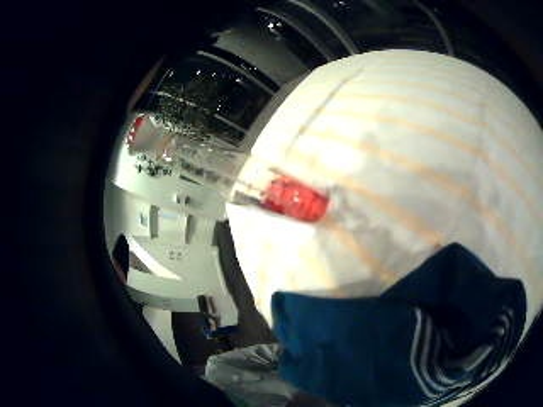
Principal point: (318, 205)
depth excess of the spot at pixel (319,97) over the spot at pixel (282,211) - 18.0 cm
the spot at pixel (319,97) ↔ the spot at pixel (291,170) distance - 27.0 cm
Euclidean distance the spot at pixel (425,173) to the spot at pixel (348,111) - 21.2 cm
measured depth of the spot at pixel (291,170) - 30.8 cm
